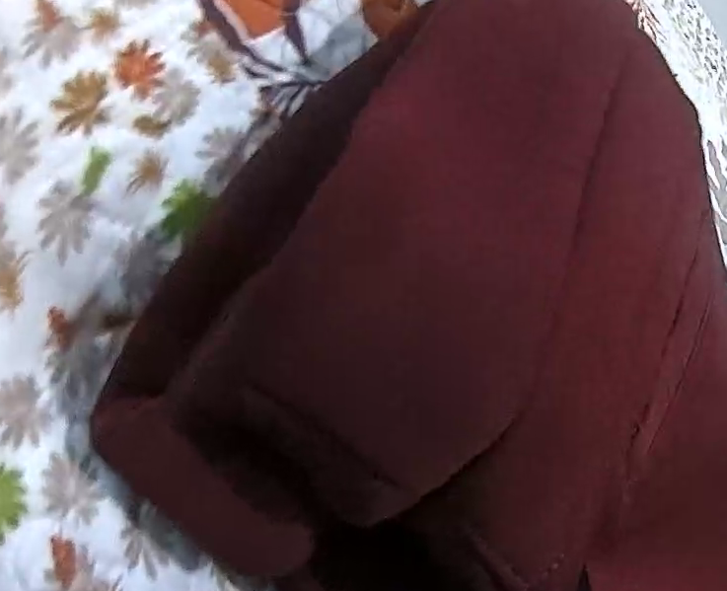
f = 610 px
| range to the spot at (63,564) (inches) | 4 |
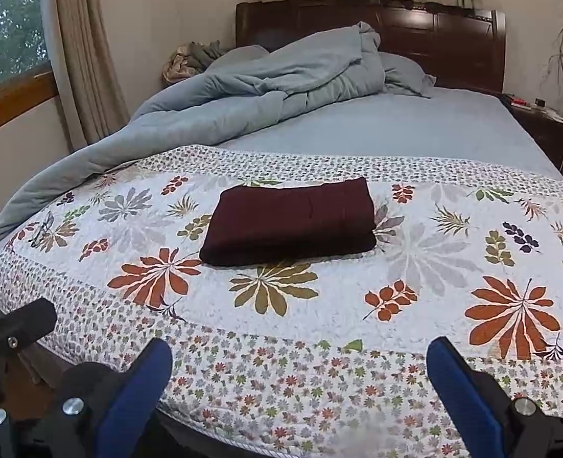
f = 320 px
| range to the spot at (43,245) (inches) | 25 |
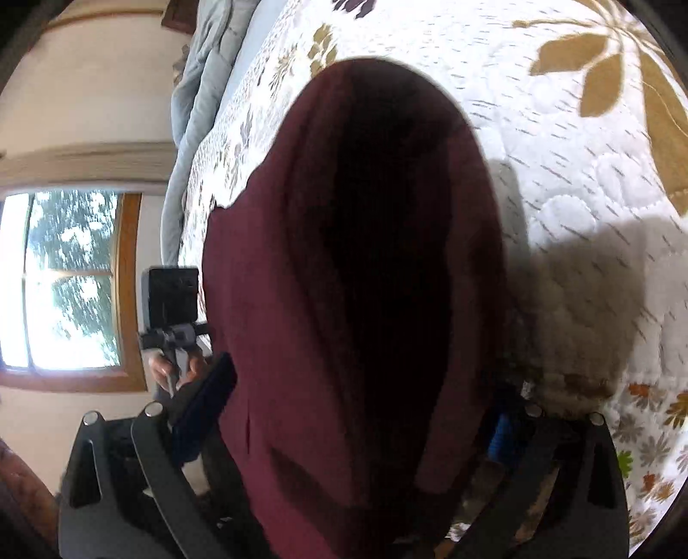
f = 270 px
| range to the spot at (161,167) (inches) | 53 |
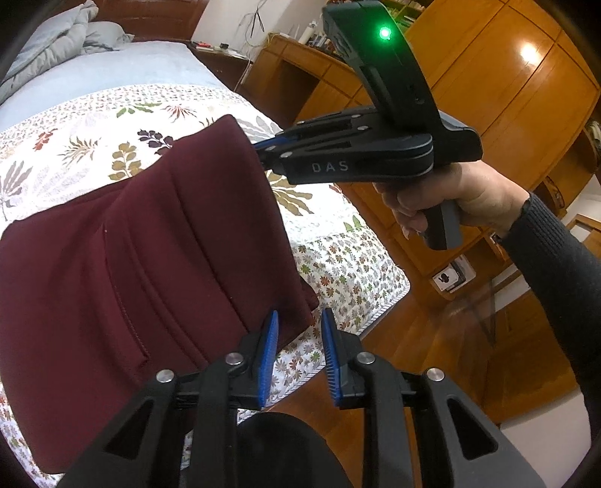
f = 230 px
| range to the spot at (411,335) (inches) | 44 |
